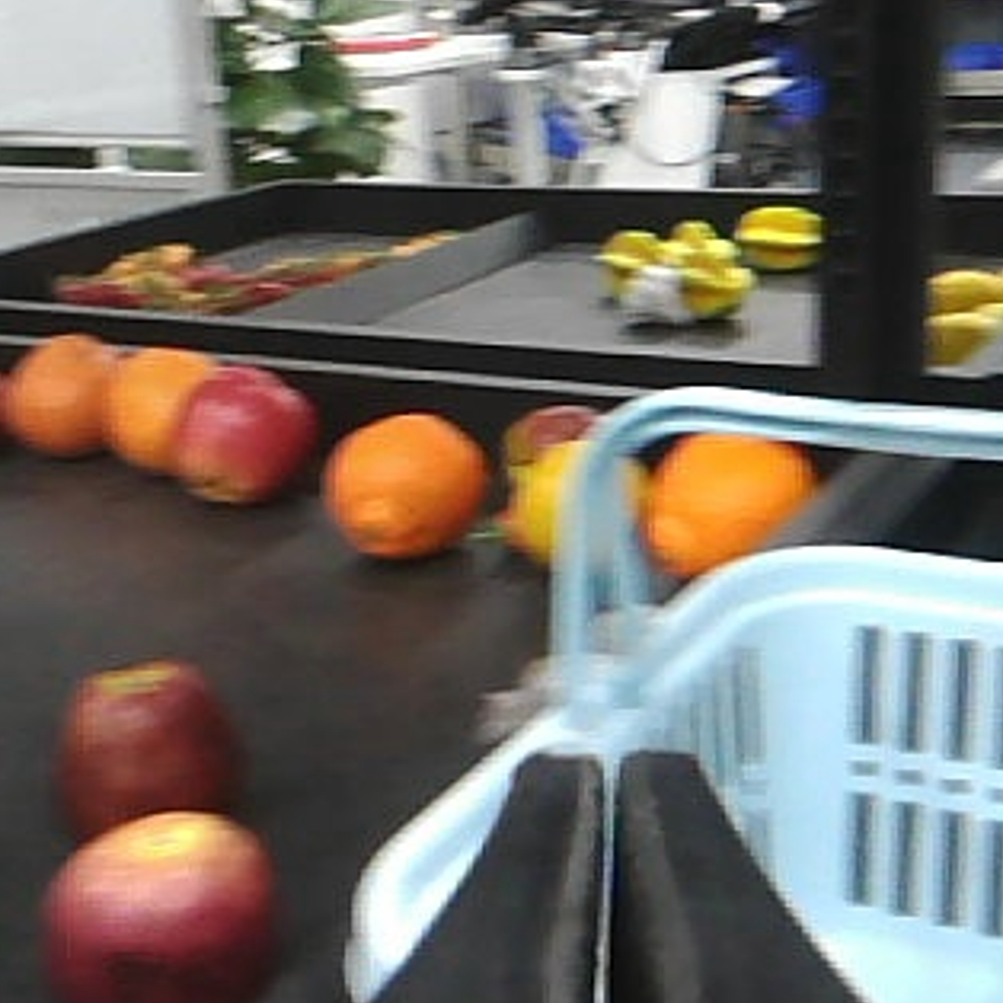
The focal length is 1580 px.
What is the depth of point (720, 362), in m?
1.153
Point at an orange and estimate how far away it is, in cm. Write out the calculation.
Position in the image: (404, 477)
Edge pixels: (324, 485), (487, 485)
Apparent size = 487 - 324 = 163 px
Physical size: about 10.0 cm
Depth = focal length * physical size / apparent size = 1580 * 10.0 / 163 = 96.9 cm
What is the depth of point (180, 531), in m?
1.070
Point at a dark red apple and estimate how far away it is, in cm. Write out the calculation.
Position in the image: (161, 908)
Edge pixels: (44, 944), (280, 930)
Apparent size = sqrt((280 - 44)^2 + (944 - 930)^2) = 236 px
Physical size: about 7.8 cm
Depth = focal length * physical size / apparent size = 1580 * 7.8 / 236 = 52.2 cm
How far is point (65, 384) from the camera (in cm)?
120.6
